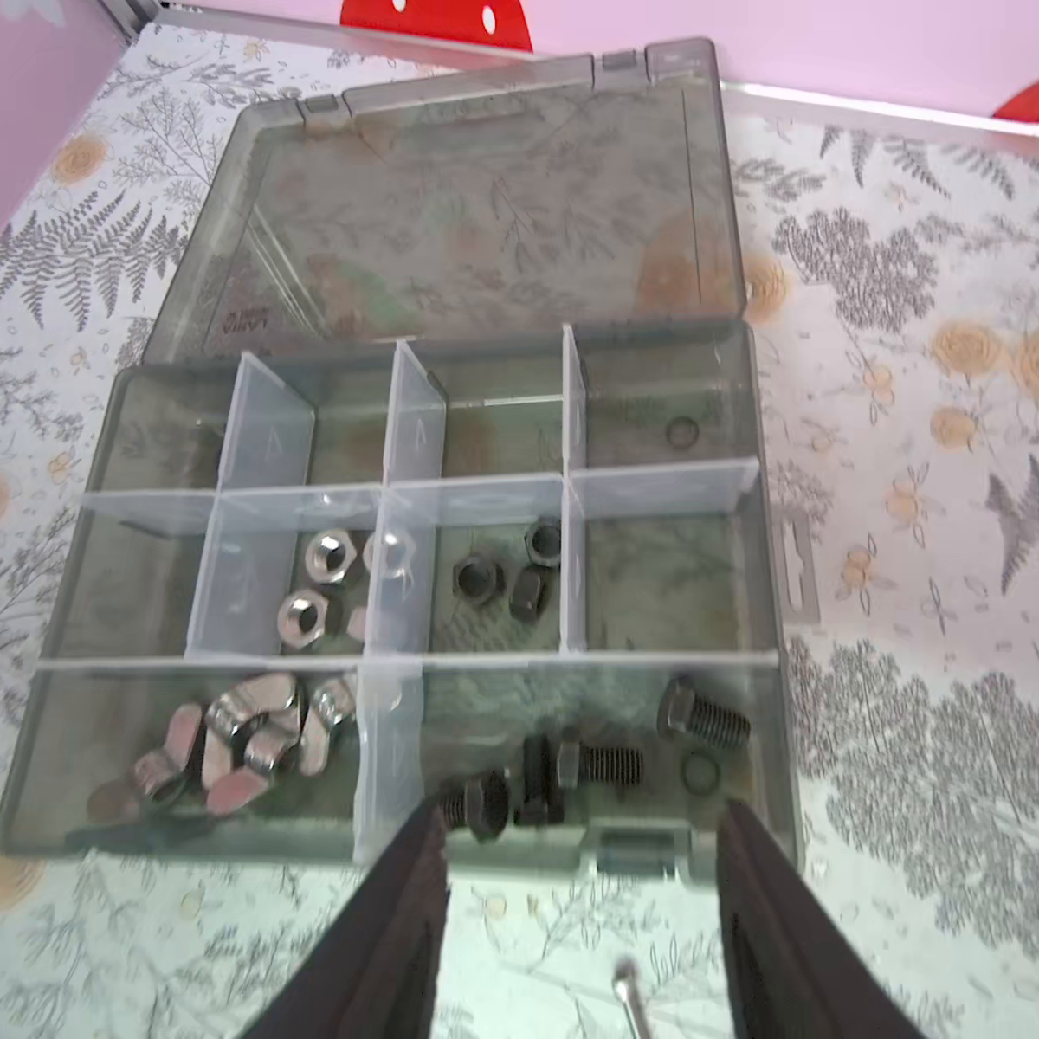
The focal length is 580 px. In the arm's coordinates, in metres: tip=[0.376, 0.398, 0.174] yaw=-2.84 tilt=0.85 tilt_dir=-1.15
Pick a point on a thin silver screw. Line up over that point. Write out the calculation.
Thin silver screw: pixel (630, 993)
Going straight down, the gripper lands at: (633, 792)
Error right in the picture ~ -0.003 m
Error up in the picture ~ -0.065 m
Picture right, in the arm's axes = (cos(yaw), sin(yaw)) = (cos(-2.84), sin(-2.84)) = (-0.955, -0.297)
Picture up, in the arm's axes = (-sin(yaw), cos(yaw)) = (0.297, -0.955)
Move = error right * picture right + error up * picture up = -0.003 * (-0.955, -0.297) + (-0.065) * (0.297, -0.955) = (-0.016, 0.063) m
New position = tip + move = (0.376, 0.398) + (-0.016, 0.063) = (0.360, 0.461) m
Distance to move = sqrt((-0.016)**2 + 0.063**2) = 0.065 m
Lined up already (within 0.02 m)? 0.065 >= 0.02, so no
